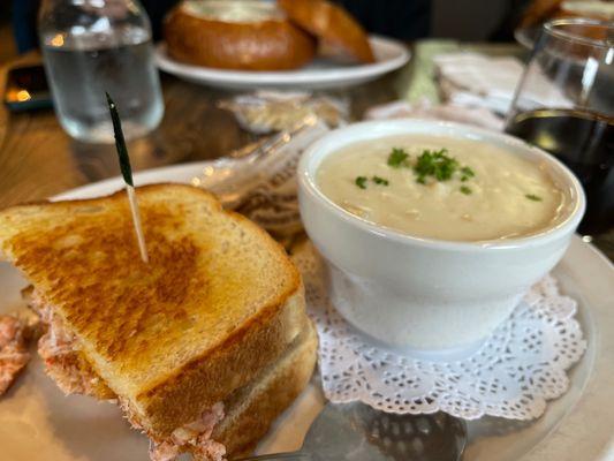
Longest visible extent of the glass of dark drink at (x=573, y=108)?
12 centimeters

Would a ruler show the cup of soup as wider than 25 centimeters? Yes or no?
No

Estimate the white ceramic bowl at (x=425, y=267)'s real width, not how big it looks in the image.
10 centimeters

